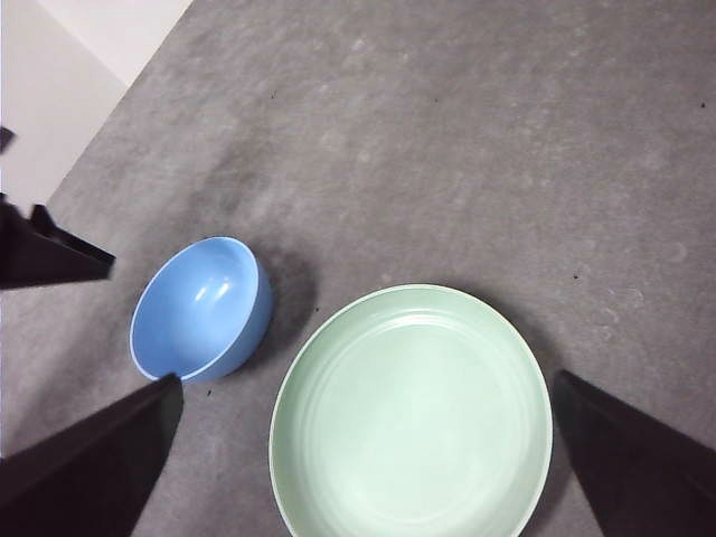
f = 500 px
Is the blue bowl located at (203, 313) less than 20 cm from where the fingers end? nope
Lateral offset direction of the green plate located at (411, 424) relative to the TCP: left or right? right
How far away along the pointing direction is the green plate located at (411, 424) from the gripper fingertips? about 187 mm
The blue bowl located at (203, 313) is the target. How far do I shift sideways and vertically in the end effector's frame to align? 161 mm to the left / 150 mm down
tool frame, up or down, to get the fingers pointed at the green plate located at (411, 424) down
